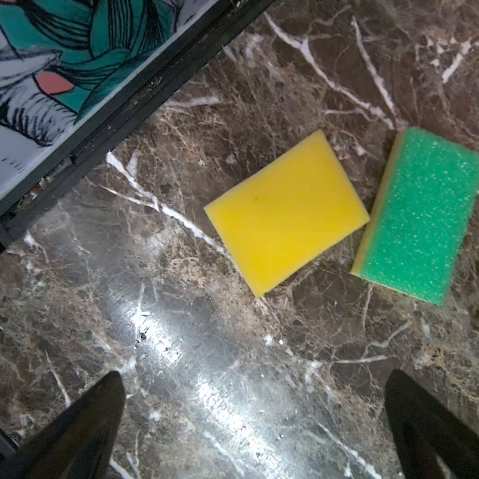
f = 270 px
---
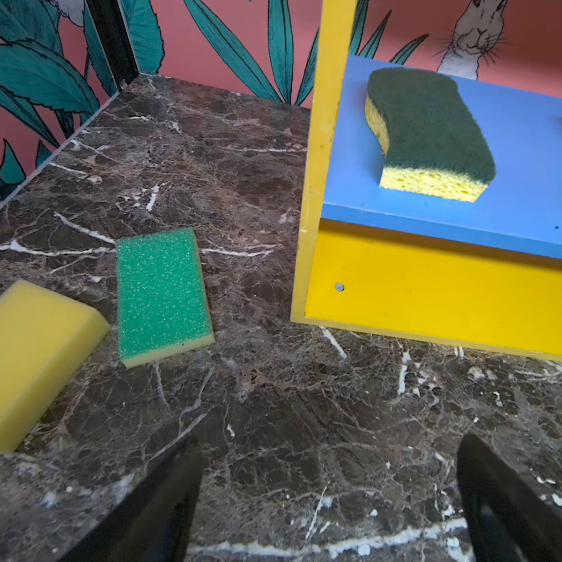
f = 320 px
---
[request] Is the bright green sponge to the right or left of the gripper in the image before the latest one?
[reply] right
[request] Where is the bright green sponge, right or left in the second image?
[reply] left
